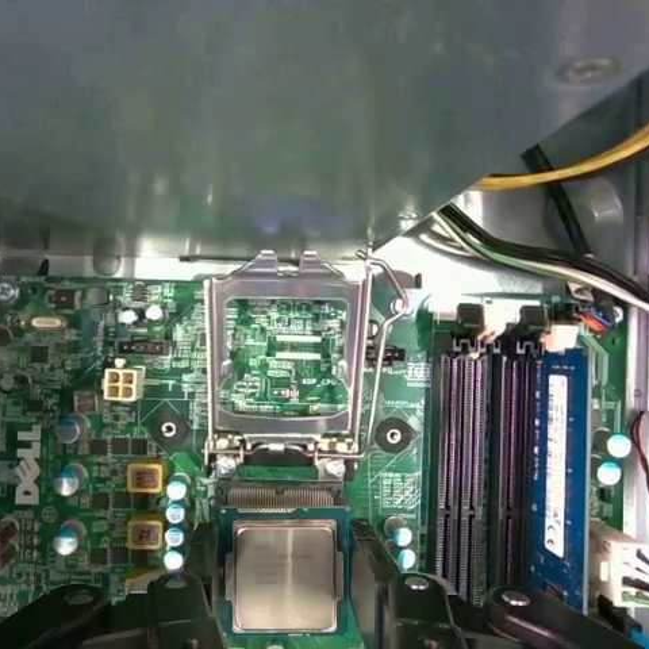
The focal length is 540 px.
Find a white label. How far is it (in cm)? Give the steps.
Pixel: (557, 384)
Edge pixels: (554, 554), (557, 375)
Span in the image = √((557 − 554)² + (554 − 375)²) = 179 px
True span ≈ 5.4 cm
Distance from the camera = focal length × true span / span in the image = 540 × 5.4 / 179 = 16.3 cm
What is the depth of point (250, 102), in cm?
6.3
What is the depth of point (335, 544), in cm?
15.1
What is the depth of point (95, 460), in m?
0.18
